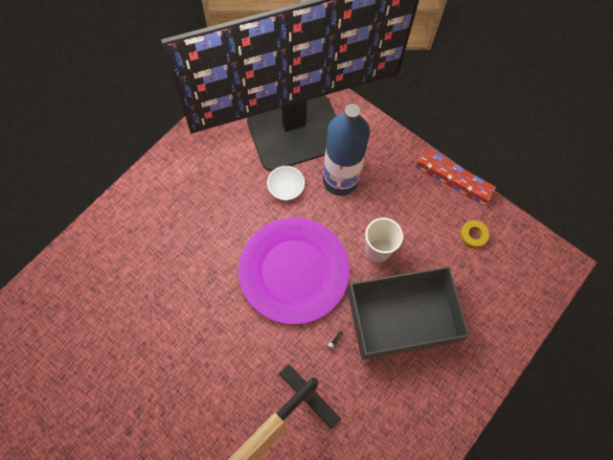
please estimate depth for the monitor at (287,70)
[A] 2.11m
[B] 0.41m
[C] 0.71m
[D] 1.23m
D
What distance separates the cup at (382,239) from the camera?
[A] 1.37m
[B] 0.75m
A
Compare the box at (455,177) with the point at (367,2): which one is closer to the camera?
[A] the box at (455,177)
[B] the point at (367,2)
B
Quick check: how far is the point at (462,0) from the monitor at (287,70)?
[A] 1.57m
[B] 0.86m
A
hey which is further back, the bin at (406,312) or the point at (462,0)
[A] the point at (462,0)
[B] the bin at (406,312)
A
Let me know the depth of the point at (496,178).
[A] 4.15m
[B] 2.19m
B
